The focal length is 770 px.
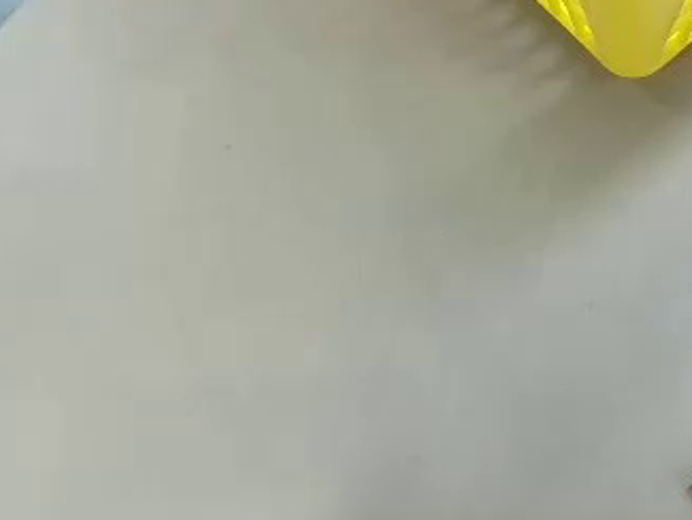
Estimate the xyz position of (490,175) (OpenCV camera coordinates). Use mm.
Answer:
(48, -28, 252)

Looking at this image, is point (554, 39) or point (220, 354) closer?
point (554, 39)

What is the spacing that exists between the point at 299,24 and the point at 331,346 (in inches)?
4.77

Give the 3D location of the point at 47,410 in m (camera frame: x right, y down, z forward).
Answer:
(-0.122, 0.060, 0.296)

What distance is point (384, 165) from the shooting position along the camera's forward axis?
0.264 m

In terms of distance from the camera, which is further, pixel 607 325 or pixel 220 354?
pixel 220 354

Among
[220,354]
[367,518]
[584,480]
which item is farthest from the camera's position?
[220,354]

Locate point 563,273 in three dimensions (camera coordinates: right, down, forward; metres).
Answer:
(0.069, 0.004, 0.239)

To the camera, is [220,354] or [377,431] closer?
[377,431]

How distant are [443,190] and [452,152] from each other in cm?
1.4

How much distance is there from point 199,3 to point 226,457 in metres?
0.178

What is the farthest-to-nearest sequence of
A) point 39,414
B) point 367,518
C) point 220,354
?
point 39,414
point 220,354
point 367,518

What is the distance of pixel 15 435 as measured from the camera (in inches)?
11.79

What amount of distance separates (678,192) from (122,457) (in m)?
0.221

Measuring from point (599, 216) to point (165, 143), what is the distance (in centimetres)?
16.5

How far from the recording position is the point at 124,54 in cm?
30.9

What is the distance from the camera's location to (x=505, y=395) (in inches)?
9.42

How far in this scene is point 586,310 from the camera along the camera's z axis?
9.25 inches

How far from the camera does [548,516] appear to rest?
0.229 meters

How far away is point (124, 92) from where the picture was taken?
12.04 inches

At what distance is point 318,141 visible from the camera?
0.274 metres

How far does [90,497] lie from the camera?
11.15 inches

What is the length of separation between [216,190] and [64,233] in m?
0.072
